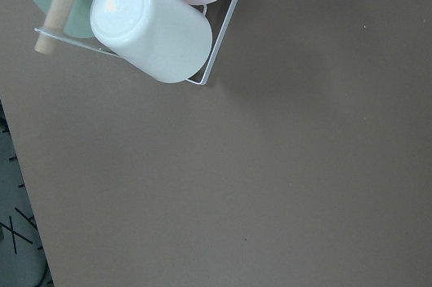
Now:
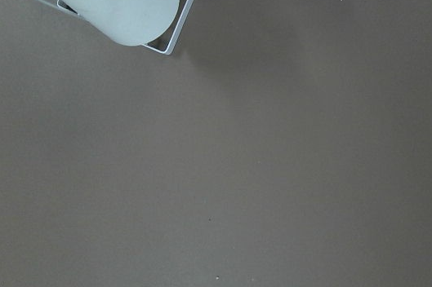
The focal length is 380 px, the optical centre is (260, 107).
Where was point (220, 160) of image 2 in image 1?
[254, 182]
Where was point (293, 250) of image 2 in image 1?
[326, 269]
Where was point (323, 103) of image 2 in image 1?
[351, 127]
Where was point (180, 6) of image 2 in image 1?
[213, 43]
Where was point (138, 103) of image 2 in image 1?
[176, 131]
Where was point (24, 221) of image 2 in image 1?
[76, 241]
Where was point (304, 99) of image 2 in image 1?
[332, 123]
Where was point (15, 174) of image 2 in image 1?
[68, 198]
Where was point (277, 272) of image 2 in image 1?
out of view
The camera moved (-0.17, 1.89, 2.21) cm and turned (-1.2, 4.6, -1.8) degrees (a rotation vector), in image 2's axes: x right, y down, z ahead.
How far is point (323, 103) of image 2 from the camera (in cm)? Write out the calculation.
In image 1: (351, 127)
Lens distortion: small
Without the rotation = (351, 127) rotated by (1.2, -4.6, 1.8) degrees = (319, 121)
Shift in y = 121 - 103 = 18 px
Pixels from centre = 121 - 107 = 14 px
Depth = (focal length * move down - pixels from centre * move ahead) / shift = (380 * 1.89 - 14 * 2.21) / 18 = (718.2 - 30.94) / 18 = 687.26 / 18 = 38.2 cm
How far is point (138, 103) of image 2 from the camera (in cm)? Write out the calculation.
In image 1: (176, 131)
Lens distortion: small
Without the rotation = (176, 131) rotated by (1.2, -4.6, 1.8) degrees = (143, 120)
Shift in y = 120 - 103 = 17 px
Pixels from centre = 120 - 107 = 13 px
Depth = (focal length * move down - pixels from centre * move ahead) / shift = (380 * 1.89 - 13 * 2.21) / 17 = (718.2 - 28.73) / 17 = 689.47 / 17 = 40.6 cm
